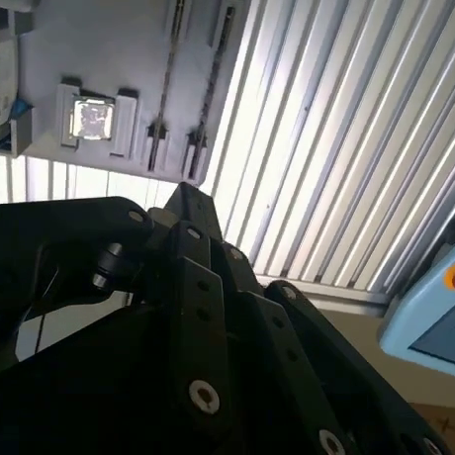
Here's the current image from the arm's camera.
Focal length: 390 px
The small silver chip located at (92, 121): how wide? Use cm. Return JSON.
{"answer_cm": 3.3}

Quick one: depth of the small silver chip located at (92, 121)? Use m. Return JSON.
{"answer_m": 0.329}

